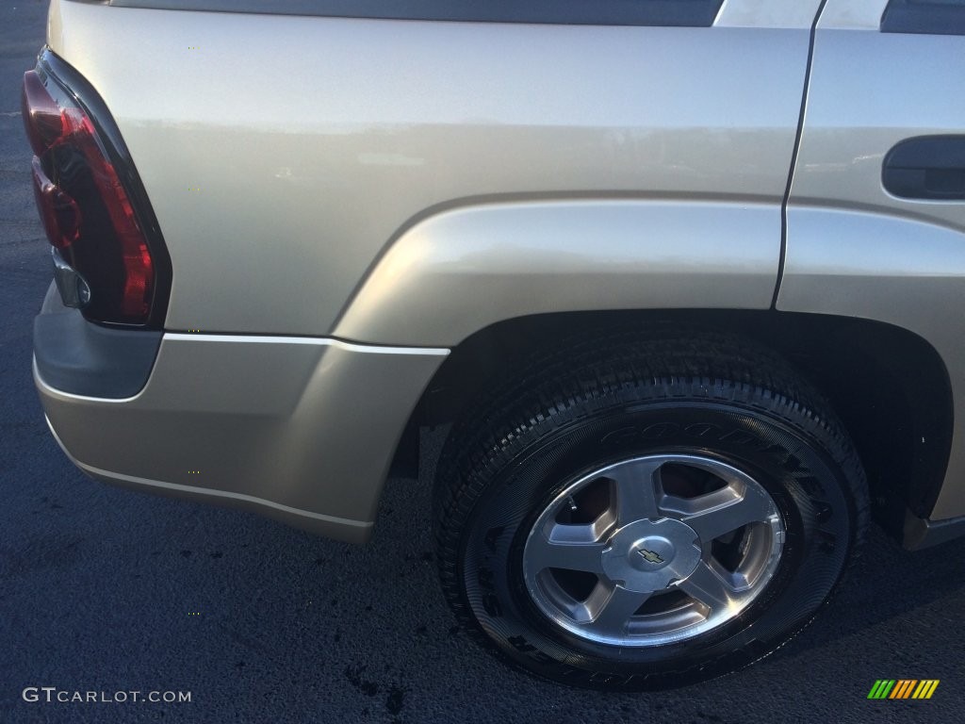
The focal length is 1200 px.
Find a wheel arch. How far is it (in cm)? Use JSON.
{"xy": [818, 348], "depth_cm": 216.2}
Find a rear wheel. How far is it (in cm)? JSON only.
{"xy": [646, 512], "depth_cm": 213.6}
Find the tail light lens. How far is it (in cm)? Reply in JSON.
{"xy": [87, 204], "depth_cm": 184.0}
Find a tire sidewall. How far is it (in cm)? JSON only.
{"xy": [639, 437], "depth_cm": 202.2}
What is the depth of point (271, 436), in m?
1.995
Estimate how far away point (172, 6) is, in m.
1.797
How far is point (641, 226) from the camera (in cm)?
184.0
